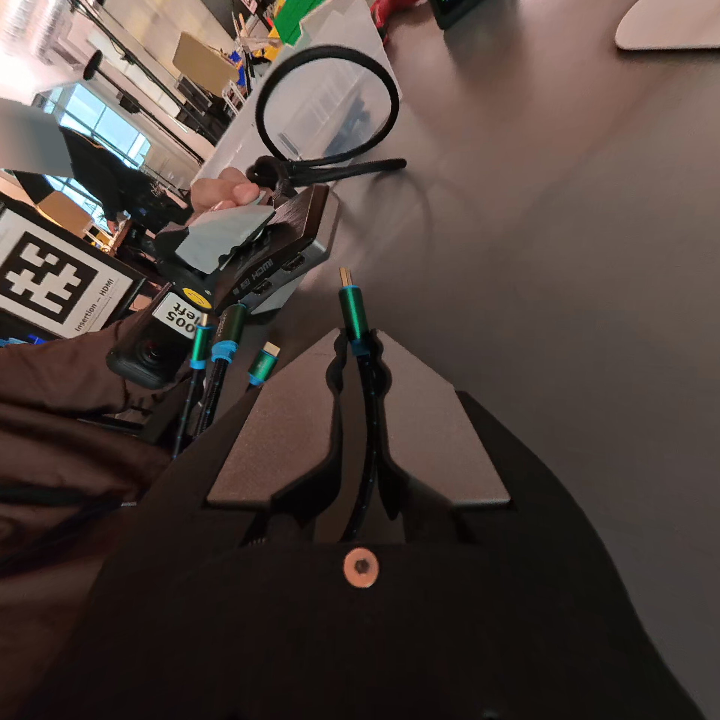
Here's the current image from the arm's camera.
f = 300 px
Q: Estimate how far from the lens the surface at (11, 569) is. In cm, please.
A: 30.4 centimetres
Q: Range to the surface at (57, 11), in cm?
A: 428.2 centimetres
Q: checking depth order, the surface at (602, 359) or the surface at (226, 93) nearer the camera?
A: The surface at (602, 359)
Q: How far off is the surface at (602, 359) from the surface at (595, 203), in cm?
A: 8.8 centimetres
Q: what is distance of the surface at (703, 326) to the camera
In cm, please.
A: 11.1 centimetres
